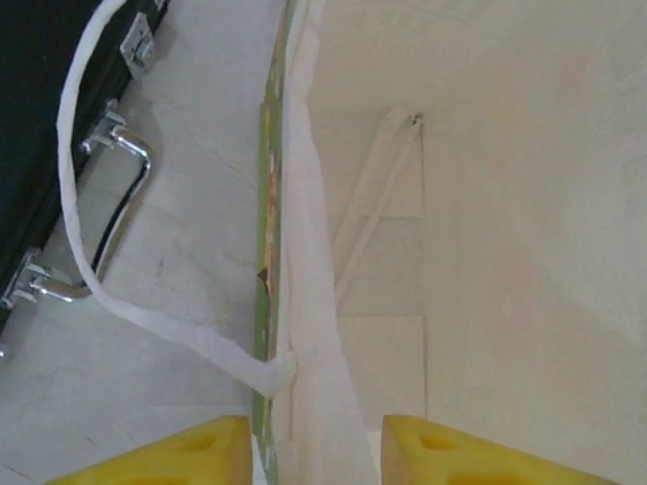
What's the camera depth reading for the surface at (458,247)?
13 inches
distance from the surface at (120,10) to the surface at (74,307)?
7 inches
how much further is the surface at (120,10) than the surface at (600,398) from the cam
3 inches
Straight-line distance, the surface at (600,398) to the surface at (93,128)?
11 inches
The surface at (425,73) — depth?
12 inches
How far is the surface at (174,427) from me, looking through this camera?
12 inches
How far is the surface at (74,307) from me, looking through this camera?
12 inches
